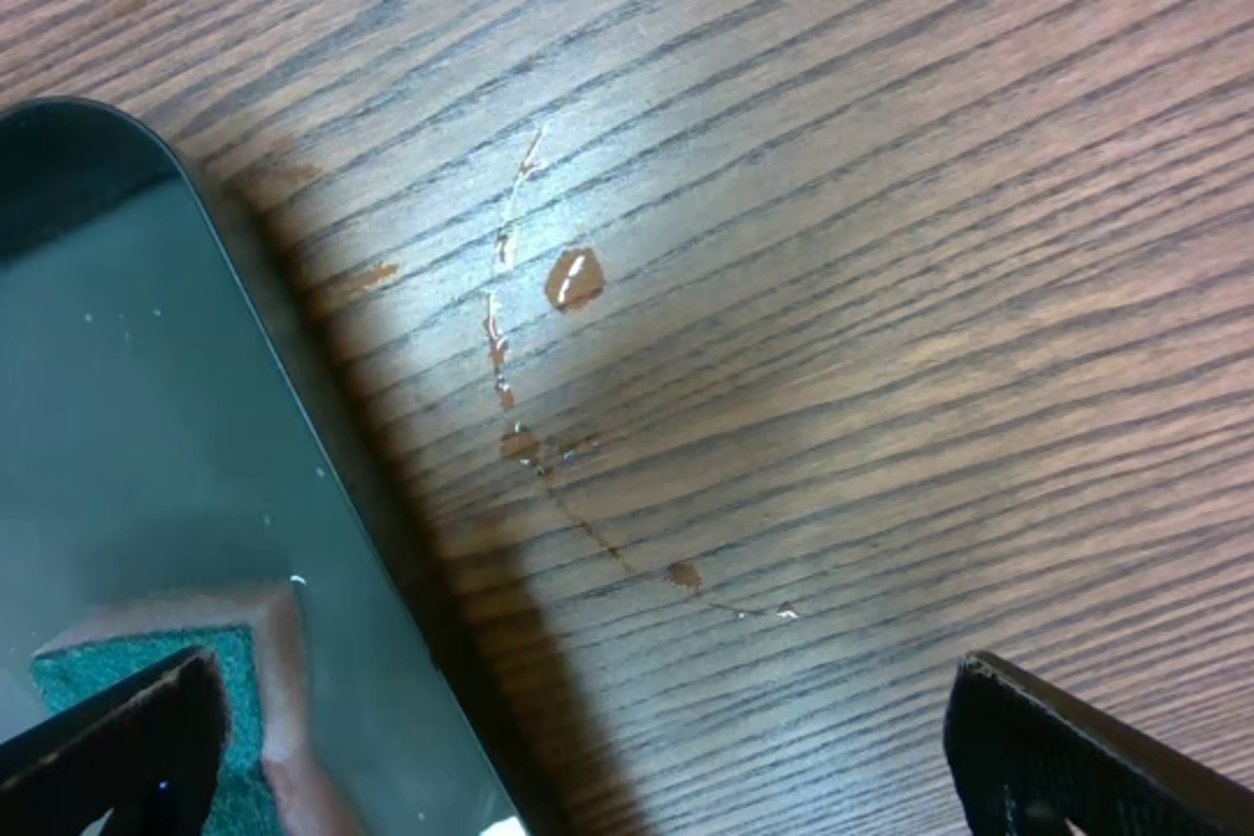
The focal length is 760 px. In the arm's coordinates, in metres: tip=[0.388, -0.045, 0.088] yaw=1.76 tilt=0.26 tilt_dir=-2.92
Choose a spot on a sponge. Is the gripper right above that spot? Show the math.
Sponge: pixel (277, 800)
Going straight down, the gripper lands at: (588, 491)
Error right in the picture ≈ -0.080 m
Error up in the picture ≈ -0.079 m
Picture right, in the arm's axes = (cos(yaw), sin(yaw)) = (cos(1.76), sin(1.76)) = (-0.188, 0.982)
Picture up, in the arm's axes = (-sin(yaw), cos(yaw)) = (-0.982, -0.188)
Move = error right * picture right + error up * picture up = -0.080 * (-0.188, 0.982) + (-0.079) * (-0.982, -0.188) = (0.093, -0.064) m
New position = tip + move = (0.388, -0.045) + (0.093, -0.064) = (0.481, -0.109) m
Distance to move = sqrt(0.093^2 + (-0.064)^2) = 0.113 m
Lined up (within 0.02 m)? 0.113 >= 0.02, so no
